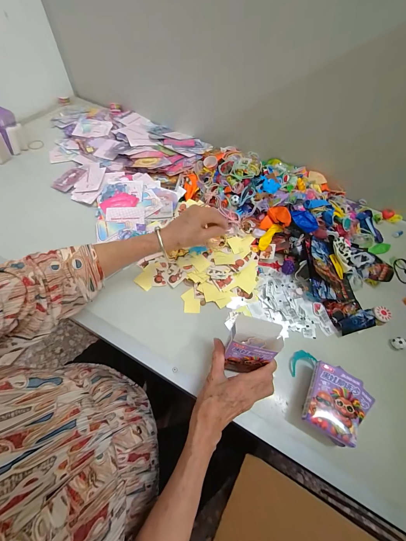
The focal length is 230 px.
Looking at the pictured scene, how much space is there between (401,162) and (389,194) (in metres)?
0.086

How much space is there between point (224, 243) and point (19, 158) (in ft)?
2.066

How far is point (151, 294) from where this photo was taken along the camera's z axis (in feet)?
1.510

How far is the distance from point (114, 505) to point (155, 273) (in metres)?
0.333

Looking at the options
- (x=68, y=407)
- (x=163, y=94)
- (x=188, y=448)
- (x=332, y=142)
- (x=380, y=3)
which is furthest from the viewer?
(x=163, y=94)

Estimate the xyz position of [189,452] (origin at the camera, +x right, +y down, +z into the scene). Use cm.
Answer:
(-1.8, 23.2, 29.0)

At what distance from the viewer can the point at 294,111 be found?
1.878 feet

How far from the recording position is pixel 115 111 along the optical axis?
2.508 feet

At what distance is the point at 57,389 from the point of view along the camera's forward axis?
0.884 feet

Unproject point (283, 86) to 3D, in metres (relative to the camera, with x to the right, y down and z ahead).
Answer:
(0.185, -0.420, 0.519)

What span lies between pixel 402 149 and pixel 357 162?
10.0 centimetres

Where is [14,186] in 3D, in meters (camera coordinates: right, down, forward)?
(-0.493, -0.220, 0.594)

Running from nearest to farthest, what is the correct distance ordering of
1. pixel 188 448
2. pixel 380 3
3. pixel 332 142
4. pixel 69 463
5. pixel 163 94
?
pixel 69 463
pixel 188 448
pixel 380 3
pixel 332 142
pixel 163 94

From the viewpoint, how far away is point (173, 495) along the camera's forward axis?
0.275m

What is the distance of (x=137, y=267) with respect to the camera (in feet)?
1.564

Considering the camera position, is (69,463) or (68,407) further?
(68,407)

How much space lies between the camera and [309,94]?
53.5 cm

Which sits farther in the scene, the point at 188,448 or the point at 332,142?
the point at 332,142

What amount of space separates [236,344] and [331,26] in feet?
1.913

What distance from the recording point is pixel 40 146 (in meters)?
0.672

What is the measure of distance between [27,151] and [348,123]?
0.879 metres

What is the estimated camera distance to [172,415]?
722mm
